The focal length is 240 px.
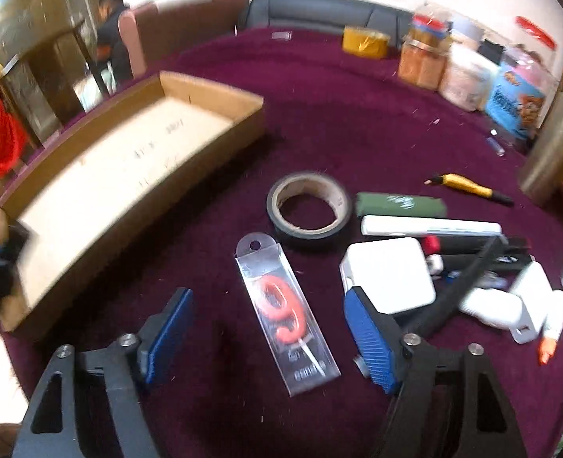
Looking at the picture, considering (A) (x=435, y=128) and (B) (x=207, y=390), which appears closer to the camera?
(B) (x=207, y=390)

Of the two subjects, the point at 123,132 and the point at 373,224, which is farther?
the point at 123,132

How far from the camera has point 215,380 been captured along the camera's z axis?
0.362ft

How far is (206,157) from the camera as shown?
16.7cm

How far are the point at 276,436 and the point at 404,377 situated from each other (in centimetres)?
8.3

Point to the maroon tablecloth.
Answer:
(321, 124)

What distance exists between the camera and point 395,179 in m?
0.190

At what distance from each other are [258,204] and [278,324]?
0.086 meters

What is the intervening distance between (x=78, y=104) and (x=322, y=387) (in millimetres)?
1012

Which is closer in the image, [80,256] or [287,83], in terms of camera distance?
[80,256]

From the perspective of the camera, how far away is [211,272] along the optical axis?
0.475ft

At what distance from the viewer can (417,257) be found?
12.6 centimetres

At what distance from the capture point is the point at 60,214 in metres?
0.165

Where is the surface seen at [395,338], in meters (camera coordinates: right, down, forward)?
(0.041, 0.038, 0.074)

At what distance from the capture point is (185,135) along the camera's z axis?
216 millimetres

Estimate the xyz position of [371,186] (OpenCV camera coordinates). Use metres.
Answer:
(0.072, -0.034, 0.185)

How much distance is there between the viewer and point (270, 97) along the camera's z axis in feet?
0.853

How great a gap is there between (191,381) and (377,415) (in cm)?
10.4
